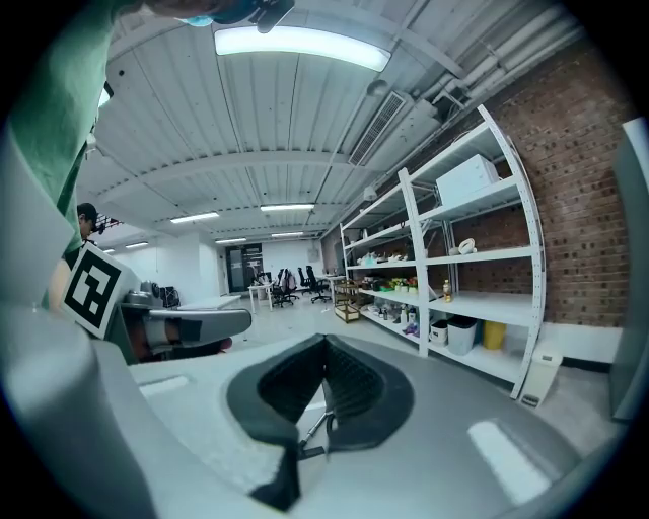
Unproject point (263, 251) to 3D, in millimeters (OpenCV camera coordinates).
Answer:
(-2626, -270, 6095)

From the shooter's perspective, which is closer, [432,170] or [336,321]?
[432,170]

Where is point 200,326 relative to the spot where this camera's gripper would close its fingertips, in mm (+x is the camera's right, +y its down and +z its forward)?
(-106, 9, 1)

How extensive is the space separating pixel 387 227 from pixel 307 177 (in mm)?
1987

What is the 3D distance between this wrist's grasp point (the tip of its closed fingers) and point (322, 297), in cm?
483.2

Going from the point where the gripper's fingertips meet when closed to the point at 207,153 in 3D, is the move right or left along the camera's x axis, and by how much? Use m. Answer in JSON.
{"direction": "left", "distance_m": 1.767}

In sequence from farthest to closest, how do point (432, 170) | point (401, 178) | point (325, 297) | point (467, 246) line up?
point (325, 297)
point (401, 178)
point (432, 170)
point (467, 246)

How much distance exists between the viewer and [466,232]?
133.1cm

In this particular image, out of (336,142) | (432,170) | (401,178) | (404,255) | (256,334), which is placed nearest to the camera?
(432,170)

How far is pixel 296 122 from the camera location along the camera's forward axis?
5.094 ft

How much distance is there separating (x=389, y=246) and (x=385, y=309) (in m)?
1.175

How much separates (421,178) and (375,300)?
7.405 feet

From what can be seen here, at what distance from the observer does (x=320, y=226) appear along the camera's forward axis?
6.133 m

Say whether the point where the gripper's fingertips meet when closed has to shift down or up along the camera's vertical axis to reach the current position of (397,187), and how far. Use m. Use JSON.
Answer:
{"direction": "up", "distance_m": 0.850}

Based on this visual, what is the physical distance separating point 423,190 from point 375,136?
90.8cm

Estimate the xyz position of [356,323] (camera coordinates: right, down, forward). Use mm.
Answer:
(546, 1179, 2590)

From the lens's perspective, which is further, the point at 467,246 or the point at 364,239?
the point at 364,239

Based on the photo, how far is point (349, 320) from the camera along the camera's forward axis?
107.07 inches

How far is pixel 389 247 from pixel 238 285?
605.9 cm

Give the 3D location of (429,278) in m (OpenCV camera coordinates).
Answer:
(1.452, 0.280, 1.898)

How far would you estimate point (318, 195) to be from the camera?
369.5cm

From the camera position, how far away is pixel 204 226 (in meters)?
4.369

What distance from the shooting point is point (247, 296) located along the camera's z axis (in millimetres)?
6424

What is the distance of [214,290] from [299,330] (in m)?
4.699

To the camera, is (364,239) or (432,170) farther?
(364,239)

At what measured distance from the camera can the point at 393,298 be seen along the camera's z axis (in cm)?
179.4

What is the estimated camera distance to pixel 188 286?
415.6 centimetres
